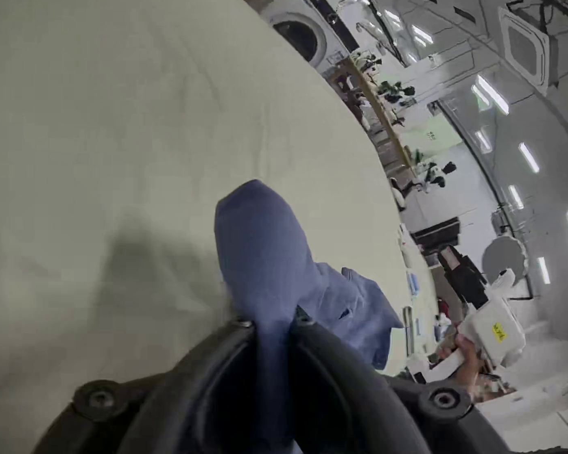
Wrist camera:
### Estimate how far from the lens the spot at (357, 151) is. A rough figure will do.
Its depth is about 814 mm.

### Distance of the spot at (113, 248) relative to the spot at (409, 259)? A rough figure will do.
My estimate is 986 mm.

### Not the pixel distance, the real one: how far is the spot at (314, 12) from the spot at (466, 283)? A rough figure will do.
My estimate is 1487 mm.

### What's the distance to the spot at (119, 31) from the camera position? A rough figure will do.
Close to 142 mm.

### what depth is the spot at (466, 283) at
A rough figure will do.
I'd estimate 285 mm.

